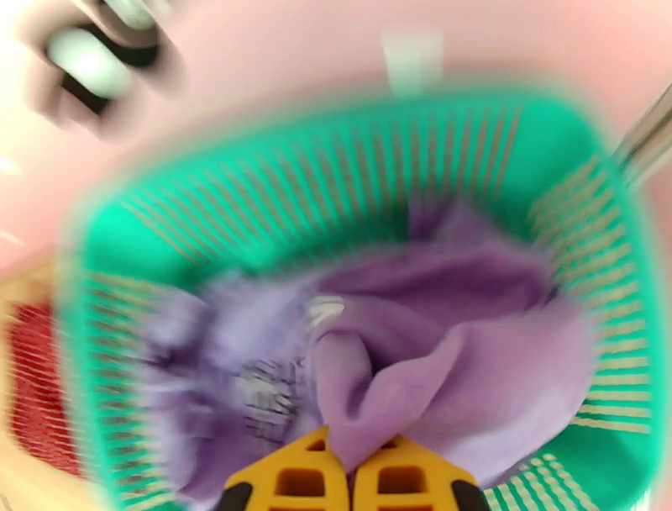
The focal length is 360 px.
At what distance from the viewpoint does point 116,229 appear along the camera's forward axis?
0.200m

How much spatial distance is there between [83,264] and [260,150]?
0.469ft

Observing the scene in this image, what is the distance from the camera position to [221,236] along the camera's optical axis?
245 millimetres

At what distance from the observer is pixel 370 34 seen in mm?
150

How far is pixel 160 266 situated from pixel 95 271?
0.196 feet

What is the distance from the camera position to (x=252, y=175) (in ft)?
0.640

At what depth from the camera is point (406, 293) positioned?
213 millimetres

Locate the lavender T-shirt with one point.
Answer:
(470, 352)

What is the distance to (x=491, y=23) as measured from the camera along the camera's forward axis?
140 millimetres

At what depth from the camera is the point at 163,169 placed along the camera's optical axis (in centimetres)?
18.4

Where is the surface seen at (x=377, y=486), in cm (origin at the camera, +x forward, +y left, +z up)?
(6.4, -0.7, -4.7)

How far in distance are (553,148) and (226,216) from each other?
8.68 inches

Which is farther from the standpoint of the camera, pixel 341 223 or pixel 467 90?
pixel 341 223

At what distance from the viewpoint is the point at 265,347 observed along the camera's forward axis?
0.785ft

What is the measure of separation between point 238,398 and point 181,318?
7.4 centimetres

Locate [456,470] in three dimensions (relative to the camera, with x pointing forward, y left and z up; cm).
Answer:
(6.3, -2.4, -4.4)

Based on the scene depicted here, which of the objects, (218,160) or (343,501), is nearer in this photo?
(343,501)

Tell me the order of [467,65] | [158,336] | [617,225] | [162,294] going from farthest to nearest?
[162,294] → [158,336] → [467,65] → [617,225]

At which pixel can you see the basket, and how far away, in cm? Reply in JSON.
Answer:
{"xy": [252, 159], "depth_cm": 18.3}
